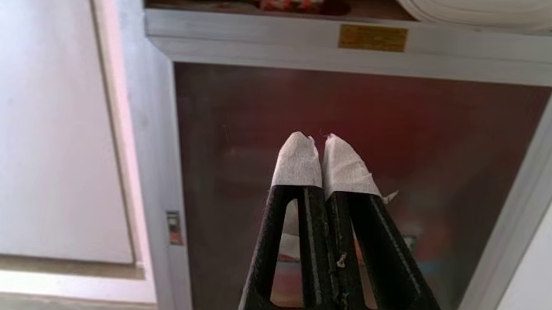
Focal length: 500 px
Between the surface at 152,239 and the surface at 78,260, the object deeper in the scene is the surface at 78,260.
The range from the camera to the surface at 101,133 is 1.07 meters.
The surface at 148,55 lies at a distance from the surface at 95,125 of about 0.40 meters.
